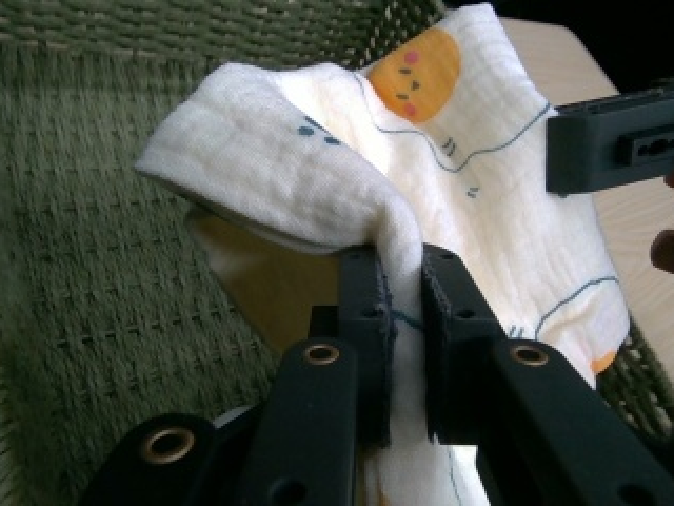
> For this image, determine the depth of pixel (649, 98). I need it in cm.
13.4
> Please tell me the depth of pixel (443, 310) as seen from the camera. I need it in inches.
2.6
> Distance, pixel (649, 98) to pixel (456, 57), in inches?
2.4
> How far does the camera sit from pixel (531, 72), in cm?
57.8
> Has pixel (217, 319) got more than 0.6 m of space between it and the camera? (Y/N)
N.
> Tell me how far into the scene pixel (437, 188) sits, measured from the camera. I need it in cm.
13.3
